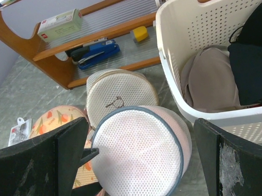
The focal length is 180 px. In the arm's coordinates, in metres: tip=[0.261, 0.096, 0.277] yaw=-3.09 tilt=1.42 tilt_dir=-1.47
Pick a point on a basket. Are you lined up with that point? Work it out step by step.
Basket: at (194, 33)
Where the gripper would land if it went straight down: (174, 160)
Gap right in the image ≈ 0.065 m
Gap up in the image ≈ 0.274 m
Image right, in the arm's axes = (cos(yaw), sin(yaw)) = (cos(-3.09), sin(-3.09)) = (-0.999, -0.052)
Image up, in the arm's axes = (-sin(yaw), cos(yaw)) = (0.052, -0.999)
Move = gap right × image right + gap up × image up = 0.065 × (-0.999, -0.052) + 0.274 × (0.052, -0.999) = (-0.051, -0.277) m
Goal = tip + move = (0.261, 0.096) + (-0.051, -0.277) = (0.210, -0.181) m
Distance to move = √((-0.051)² + (-0.277)²) = 0.282 m
Lined up (within 0.02 m)? 0.282 ≥ 0.02, so no
